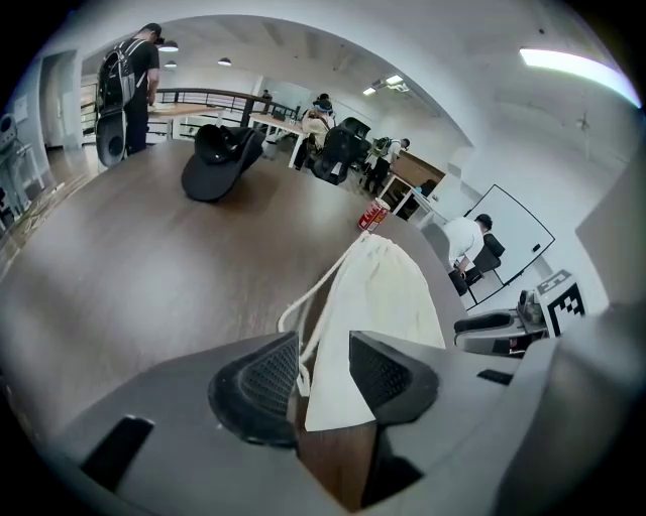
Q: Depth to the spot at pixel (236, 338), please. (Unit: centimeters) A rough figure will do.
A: 14 centimeters from the camera.
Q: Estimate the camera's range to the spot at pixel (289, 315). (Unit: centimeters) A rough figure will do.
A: 18 centimeters.
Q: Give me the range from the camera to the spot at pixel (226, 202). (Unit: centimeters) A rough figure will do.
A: That's 26 centimeters.
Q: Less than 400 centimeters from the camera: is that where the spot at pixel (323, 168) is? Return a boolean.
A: True
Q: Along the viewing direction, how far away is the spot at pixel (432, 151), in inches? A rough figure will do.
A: The depth is 111 inches.
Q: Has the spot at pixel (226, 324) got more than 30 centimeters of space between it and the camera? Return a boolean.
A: False
